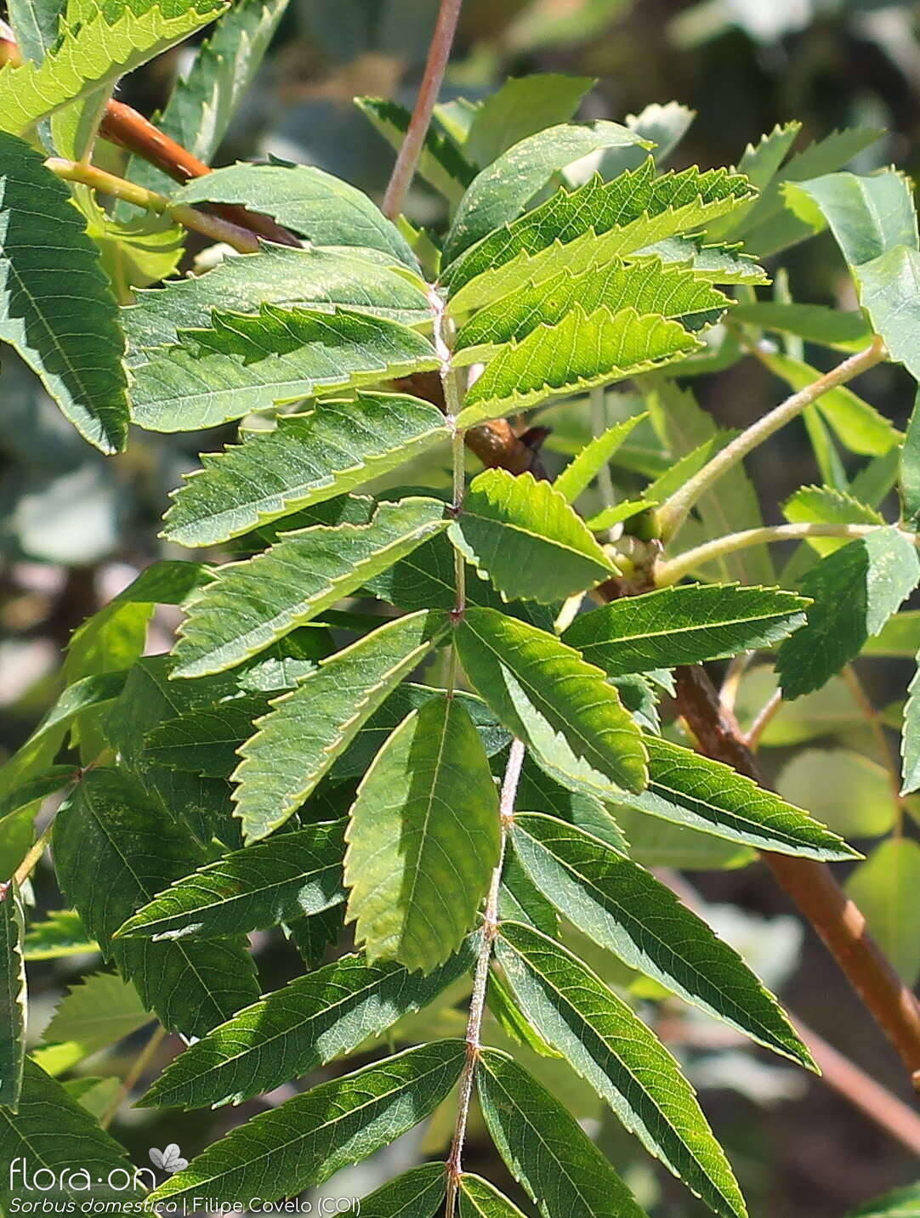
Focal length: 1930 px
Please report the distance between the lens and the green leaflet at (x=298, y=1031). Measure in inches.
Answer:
9.3
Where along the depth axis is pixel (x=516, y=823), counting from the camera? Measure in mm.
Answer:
249
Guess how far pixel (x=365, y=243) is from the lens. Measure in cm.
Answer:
25.7
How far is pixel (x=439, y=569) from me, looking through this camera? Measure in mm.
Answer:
244
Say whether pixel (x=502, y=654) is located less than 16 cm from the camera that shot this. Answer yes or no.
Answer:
No
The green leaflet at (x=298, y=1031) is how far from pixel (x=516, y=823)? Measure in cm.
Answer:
3.8
